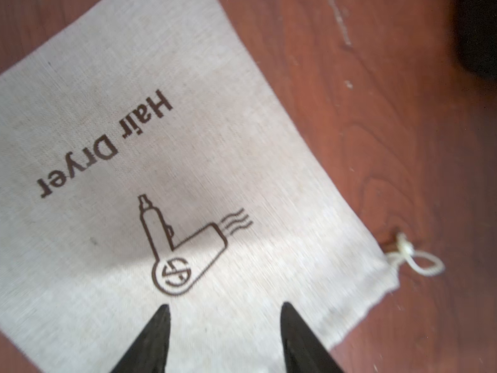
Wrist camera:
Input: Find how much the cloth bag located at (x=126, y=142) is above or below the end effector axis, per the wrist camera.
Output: Up: 53 millimetres
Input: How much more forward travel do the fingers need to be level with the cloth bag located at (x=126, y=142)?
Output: About 66 millimetres
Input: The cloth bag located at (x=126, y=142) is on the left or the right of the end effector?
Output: Left
